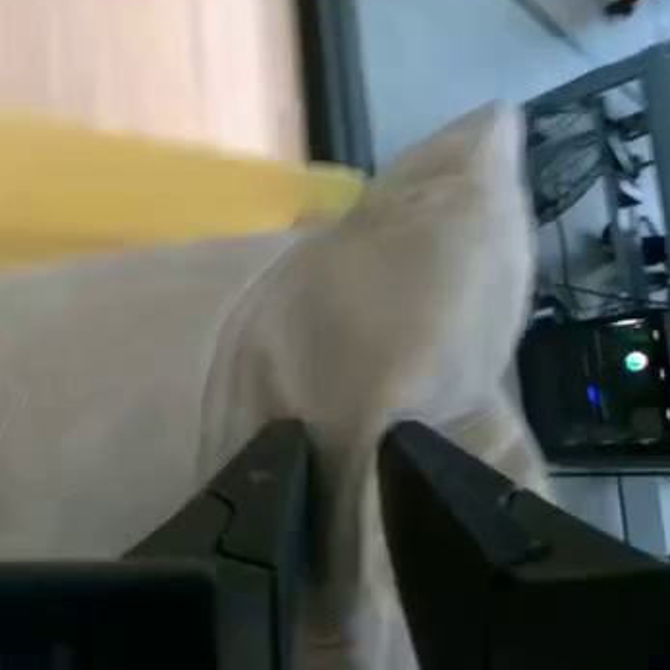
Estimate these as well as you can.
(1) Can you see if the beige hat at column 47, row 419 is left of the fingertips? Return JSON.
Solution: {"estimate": true}
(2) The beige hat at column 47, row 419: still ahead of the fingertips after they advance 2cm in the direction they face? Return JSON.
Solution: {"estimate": false}
